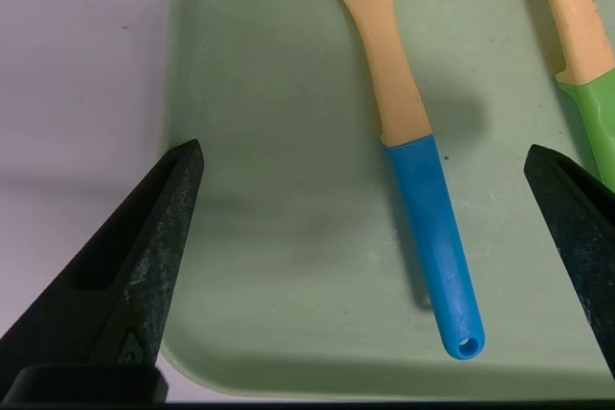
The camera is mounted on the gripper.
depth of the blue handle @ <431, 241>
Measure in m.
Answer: approximately 0.133m
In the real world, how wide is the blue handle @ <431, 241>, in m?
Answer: approximately 0.014m
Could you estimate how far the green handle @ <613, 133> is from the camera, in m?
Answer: approximately 0.137m
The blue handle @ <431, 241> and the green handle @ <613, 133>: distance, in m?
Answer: approximately 0.068m
